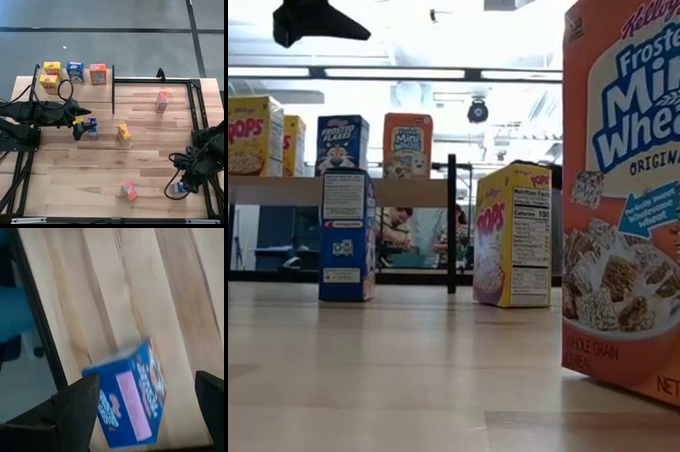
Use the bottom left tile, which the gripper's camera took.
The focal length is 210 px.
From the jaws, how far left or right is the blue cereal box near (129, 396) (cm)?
1.1 centimeters to the left
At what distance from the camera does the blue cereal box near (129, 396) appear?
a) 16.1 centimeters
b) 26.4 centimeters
a
